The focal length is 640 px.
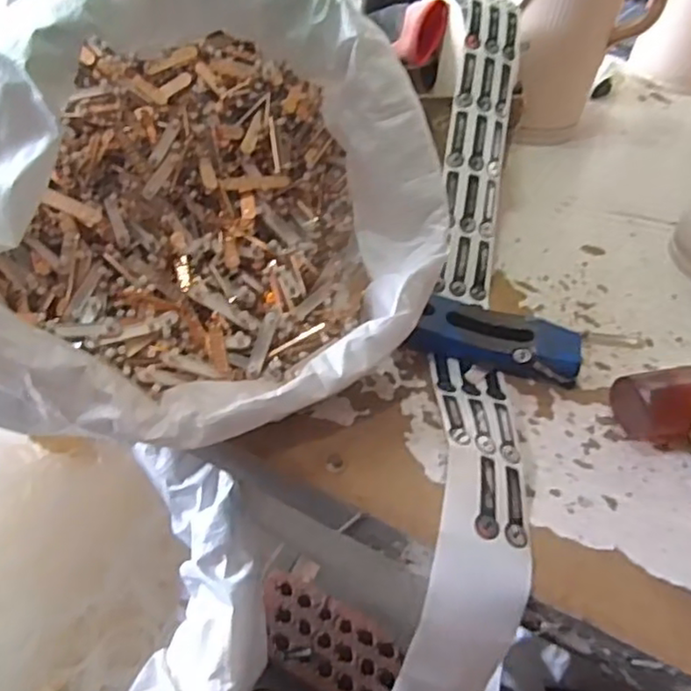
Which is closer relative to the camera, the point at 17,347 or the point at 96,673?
the point at 17,347

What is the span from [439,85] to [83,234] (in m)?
0.402

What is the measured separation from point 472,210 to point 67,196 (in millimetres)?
355

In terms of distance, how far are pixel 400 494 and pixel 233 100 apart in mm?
362

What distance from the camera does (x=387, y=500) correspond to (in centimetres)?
44.2

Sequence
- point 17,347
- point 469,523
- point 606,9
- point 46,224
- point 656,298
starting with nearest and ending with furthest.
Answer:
point 17,347 < point 469,523 < point 46,224 < point 656,298 < point 606,9

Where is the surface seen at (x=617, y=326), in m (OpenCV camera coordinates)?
(0.233, -0.018, 0.594)

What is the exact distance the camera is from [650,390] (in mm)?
477

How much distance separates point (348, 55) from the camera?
0.438m

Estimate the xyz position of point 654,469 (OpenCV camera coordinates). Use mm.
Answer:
(212, 84, 486)

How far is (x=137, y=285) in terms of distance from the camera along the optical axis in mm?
469

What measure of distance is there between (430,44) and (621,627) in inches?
20.88

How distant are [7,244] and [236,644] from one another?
334 millimetres

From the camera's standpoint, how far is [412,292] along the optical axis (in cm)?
46.4

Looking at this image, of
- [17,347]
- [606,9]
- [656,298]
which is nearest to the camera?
[17,347]

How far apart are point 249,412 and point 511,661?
2.535ft

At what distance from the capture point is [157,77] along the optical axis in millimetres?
556

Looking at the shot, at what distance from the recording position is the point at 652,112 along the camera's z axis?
0.951 m

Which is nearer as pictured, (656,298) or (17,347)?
(17,347)

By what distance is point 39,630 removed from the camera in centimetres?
55.7

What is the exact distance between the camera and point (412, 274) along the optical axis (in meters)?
0.462

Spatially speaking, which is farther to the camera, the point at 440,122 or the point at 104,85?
the point at 440,122

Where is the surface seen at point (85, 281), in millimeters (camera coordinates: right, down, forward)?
(-197, -48, 462)
